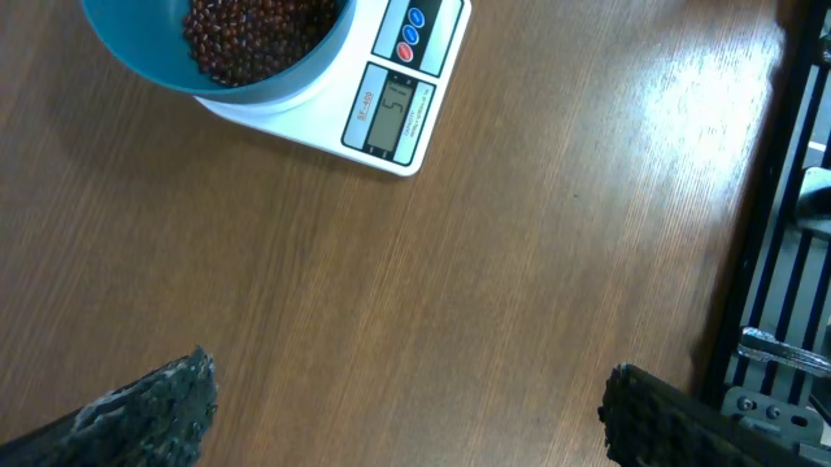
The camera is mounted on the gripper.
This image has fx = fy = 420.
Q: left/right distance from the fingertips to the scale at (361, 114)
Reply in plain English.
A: Something like 4.2 centimeters left.
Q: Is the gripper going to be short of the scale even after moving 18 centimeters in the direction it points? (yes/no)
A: yes
